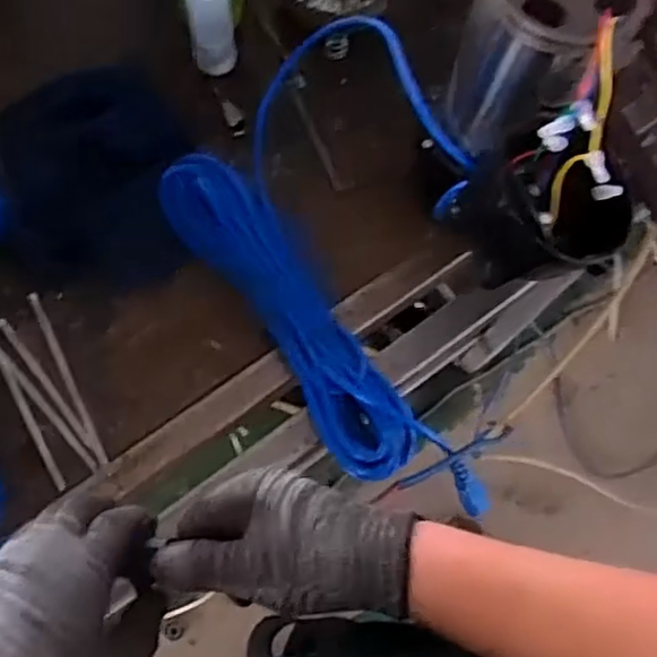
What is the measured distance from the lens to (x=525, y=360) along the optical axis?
1.613 meters

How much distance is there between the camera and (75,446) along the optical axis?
687 mm

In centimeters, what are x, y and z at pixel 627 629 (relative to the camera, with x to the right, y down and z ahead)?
(14.1, 14.2, 36.4)

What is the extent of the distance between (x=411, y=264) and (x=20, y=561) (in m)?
0.503

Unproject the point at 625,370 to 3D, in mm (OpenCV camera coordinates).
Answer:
(646, 91, 1678)

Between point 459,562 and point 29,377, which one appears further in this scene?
point 29,377

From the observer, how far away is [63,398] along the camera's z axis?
70.3cm

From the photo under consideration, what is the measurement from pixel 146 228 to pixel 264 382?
19.5cm

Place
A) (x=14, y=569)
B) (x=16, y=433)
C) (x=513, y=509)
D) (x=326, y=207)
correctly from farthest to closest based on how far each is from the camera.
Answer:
1. (x=513, y=509)
2. (x=326, y=207)
3. (x=16, y=433)
4. (x=14, y=569)

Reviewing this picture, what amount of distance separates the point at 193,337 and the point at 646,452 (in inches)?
50.39

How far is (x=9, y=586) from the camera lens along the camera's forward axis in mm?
403

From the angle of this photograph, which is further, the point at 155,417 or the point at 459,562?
the point at 155,417

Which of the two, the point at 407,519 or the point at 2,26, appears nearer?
the point at 407,519

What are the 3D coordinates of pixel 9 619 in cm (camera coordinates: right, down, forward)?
(-17.3, 15.8, 39.7)

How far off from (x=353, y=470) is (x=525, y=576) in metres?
0.303

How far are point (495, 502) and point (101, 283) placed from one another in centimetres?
110.2

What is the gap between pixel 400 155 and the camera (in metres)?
0.807

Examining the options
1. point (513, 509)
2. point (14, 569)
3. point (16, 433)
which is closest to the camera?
point (14, 569)

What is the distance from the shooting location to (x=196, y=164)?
2.386 feet

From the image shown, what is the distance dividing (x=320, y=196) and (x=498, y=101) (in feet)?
0.768

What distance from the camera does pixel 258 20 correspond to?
86.4cm

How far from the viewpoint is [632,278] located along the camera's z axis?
167.1 centimetres

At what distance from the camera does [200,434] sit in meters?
0.713
